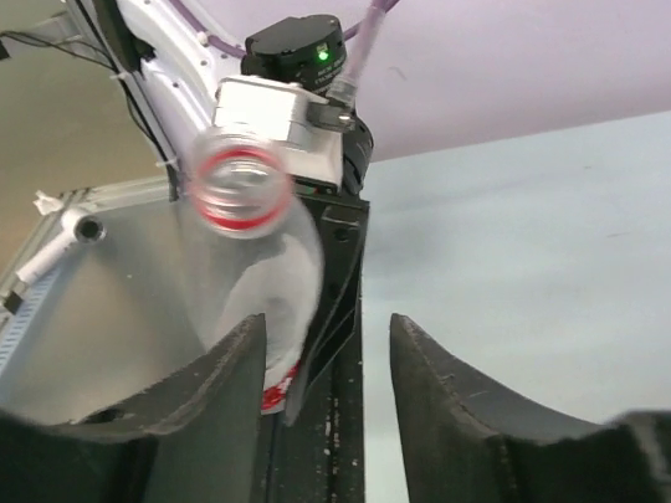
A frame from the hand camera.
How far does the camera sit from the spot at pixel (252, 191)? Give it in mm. 156 mm
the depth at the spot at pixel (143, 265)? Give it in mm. 757 mm
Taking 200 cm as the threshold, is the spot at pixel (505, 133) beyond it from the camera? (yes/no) no
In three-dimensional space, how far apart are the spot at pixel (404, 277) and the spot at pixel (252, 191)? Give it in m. 0.474 m
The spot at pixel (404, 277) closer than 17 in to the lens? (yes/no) no
